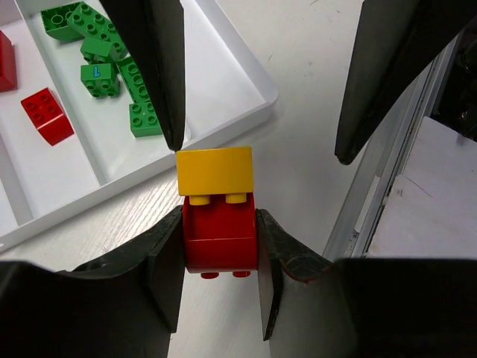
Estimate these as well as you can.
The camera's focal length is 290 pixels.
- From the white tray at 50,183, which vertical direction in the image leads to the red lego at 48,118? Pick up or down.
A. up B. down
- A
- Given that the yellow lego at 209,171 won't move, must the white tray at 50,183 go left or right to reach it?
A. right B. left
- A
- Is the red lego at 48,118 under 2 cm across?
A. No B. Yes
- A
